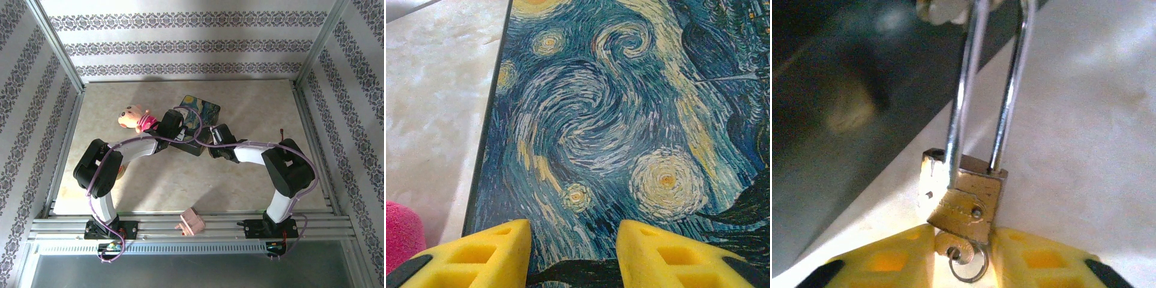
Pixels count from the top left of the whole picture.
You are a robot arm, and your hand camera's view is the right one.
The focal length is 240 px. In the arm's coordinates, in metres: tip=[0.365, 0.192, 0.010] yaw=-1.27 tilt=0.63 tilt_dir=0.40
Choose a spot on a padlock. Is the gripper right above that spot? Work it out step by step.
Padlock: at (967, 201)
Spot straight below the gripper: (965, 235)
Error right in the image ≈ 0.003 m
Error up in the image ≈ 0.015 m
Image right, in the arm's axes = (cos(yaw), sin(yaw)) = (cos(-1.27), sin(-1.27)) = (0.296, -0.955)
Image up, in the arm's axes = (-sin(yaw), cos(yaw)) = (0.955, 0.296)
Move = error right × image right + error up × image up = 0.003 × (0.296, -0.955) + 0.015 × (0.955, 0.296) = (0.015, 0.002) m
New position = tip + move = (0.365, 0.192) + (0.015, 0.002) = (0.380, 0.194) m
Length of the move = √(0.015² + 0.002²) = 0.015 m
Lined up (within 0.02 m)? 0.015 < 0.02, so yes
